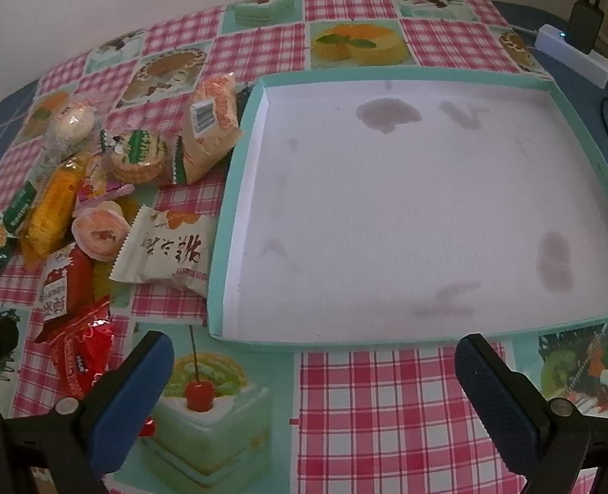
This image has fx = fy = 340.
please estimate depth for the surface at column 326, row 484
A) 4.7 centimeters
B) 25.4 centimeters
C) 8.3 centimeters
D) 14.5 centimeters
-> D)
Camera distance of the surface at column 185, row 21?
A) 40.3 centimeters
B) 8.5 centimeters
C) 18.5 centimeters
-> A)
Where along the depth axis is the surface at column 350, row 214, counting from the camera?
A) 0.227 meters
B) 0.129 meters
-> A)
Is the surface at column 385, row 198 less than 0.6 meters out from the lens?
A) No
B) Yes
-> B)
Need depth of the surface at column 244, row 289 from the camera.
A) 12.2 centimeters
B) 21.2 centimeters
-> B)
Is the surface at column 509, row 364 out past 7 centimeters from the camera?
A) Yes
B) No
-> A)
